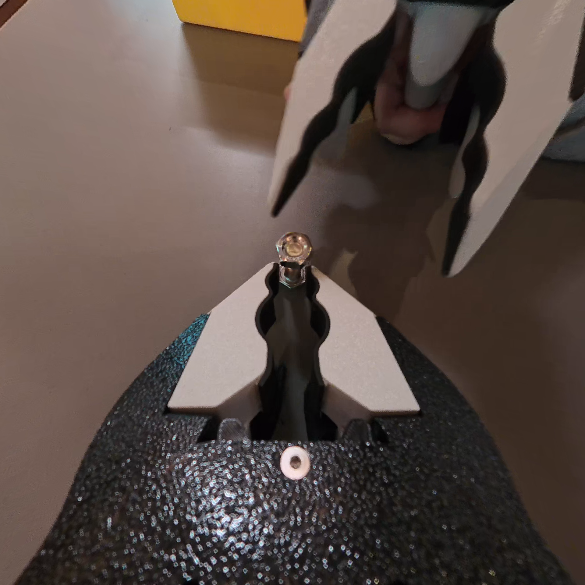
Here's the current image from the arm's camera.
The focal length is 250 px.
pixel <354, 177> range from camera = 183mm
camera range to the silver bolt at pixel <293, 251> = 117mm
the grey table at pixel <126, 189> depth (from camera) = 175mm
range to pixel <189, 579> = 37mm
depth of the nut at pixel <291, 280> = 143mm
